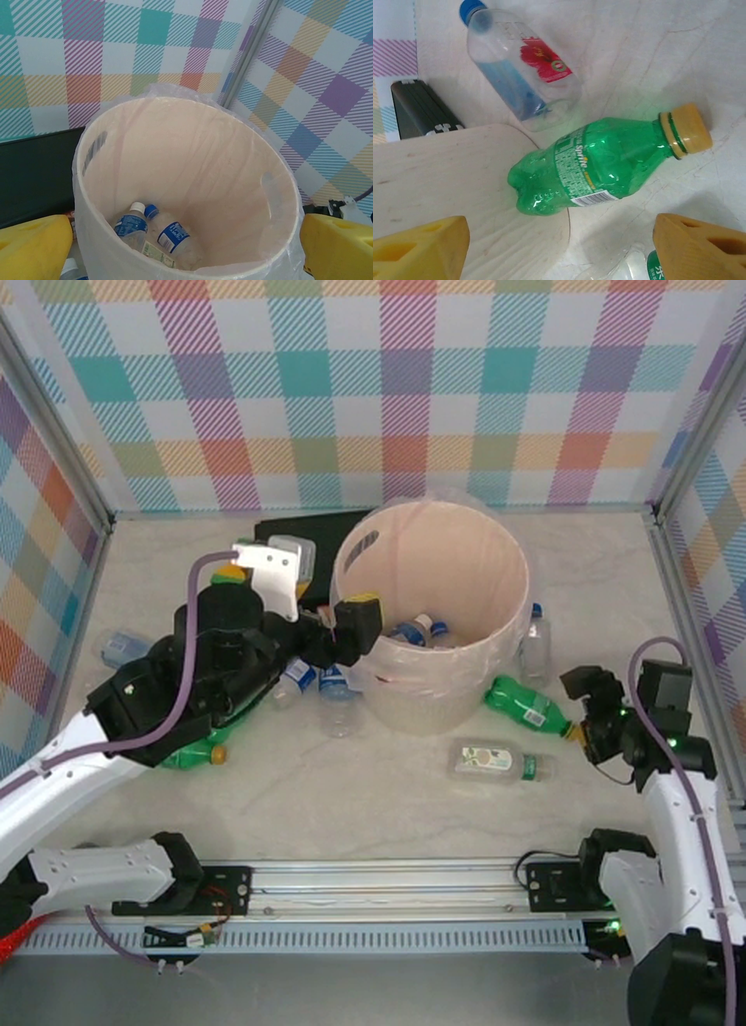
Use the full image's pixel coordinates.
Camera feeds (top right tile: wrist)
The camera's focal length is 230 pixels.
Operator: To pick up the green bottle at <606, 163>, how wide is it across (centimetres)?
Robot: That'd be about 5.6 cm.
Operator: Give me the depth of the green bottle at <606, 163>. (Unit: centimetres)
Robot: Roughly 14.8 cm.
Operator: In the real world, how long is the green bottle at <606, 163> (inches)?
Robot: Around 6.0 in, longest side.
